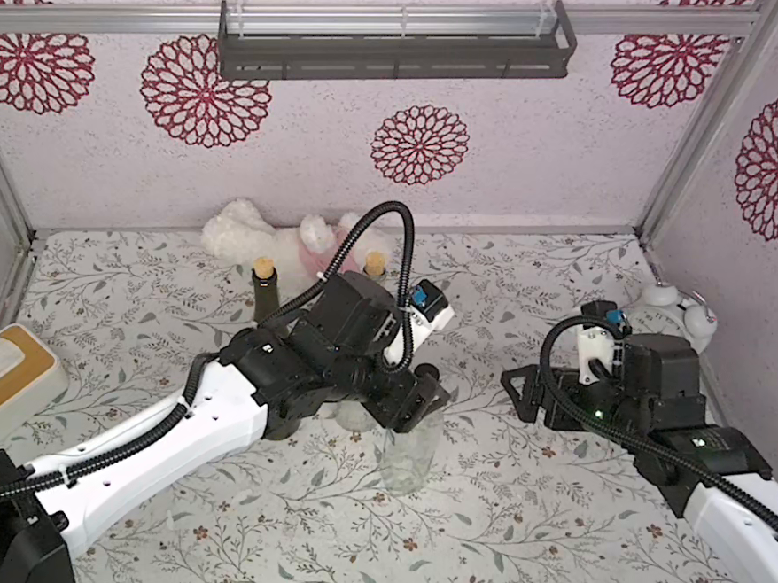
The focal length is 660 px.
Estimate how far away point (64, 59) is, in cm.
100.8
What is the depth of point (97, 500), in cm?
44.8
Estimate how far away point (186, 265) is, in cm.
119.1
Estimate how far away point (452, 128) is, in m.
1.126
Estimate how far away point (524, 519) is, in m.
0.893
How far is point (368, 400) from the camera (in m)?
0.667
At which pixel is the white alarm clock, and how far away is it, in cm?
(689, 317), 96.3 cm
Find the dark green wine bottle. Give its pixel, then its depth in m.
(266, 288), 0.744 m
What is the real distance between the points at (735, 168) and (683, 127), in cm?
11.5
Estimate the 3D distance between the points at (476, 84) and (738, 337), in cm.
55.1
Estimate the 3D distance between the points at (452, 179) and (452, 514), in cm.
59.6
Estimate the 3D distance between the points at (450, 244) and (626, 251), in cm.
32.3
